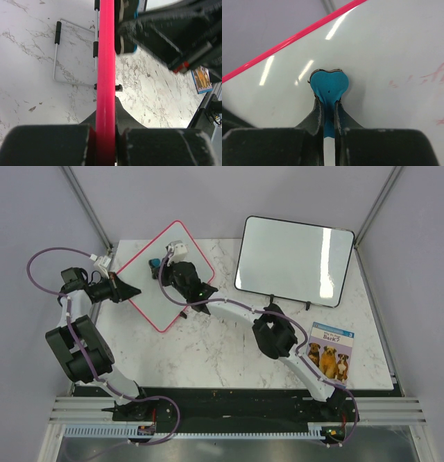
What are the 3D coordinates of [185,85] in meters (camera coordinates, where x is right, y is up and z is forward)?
(0.318, -0.010, 0.591)

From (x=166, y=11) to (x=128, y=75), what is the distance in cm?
26.2

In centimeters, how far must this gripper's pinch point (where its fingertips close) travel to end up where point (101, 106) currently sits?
9.7

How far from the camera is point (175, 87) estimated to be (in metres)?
0.540

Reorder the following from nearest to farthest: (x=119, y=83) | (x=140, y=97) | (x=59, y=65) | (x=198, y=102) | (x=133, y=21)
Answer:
(x=133, y=21) → (x=59, y=65) → (x=119, y=83) → (x=140, y=97) → (x=198, y=102)

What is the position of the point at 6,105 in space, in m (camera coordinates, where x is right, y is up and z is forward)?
(-0.176, -0.037, 0.224)

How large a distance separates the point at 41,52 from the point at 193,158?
30.7 cm

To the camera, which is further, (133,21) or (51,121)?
(51,121)

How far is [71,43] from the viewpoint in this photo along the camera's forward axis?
0.321 meters

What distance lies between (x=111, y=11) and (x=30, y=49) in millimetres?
258

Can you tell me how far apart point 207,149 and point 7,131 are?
27.3 cm

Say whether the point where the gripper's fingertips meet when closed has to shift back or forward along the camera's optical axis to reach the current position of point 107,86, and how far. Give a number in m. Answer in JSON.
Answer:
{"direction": "back", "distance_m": 0.095}

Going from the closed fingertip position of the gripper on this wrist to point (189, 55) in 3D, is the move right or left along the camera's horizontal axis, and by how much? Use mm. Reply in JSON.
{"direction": "right", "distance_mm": 88}

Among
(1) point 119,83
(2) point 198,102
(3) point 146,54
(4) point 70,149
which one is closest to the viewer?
(4) point 70,149

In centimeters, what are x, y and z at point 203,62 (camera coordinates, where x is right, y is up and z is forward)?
(10.3, 2.4, 15.4)

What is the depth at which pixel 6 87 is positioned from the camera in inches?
9.04

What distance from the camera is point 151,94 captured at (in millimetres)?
444

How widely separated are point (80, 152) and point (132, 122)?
0.174 feet

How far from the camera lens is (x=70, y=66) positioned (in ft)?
1.003

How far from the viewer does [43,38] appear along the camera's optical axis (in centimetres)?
28.5

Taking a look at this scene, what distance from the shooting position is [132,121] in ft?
0.271

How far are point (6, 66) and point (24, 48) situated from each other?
0.154 feet

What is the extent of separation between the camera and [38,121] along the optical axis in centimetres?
24.4

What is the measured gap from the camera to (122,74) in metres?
0.391

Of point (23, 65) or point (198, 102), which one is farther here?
point (198, 102)

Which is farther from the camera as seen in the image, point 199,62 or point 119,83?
point 119,83

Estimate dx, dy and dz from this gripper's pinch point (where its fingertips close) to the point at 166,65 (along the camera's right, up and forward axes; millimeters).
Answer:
(69, 42, 22)
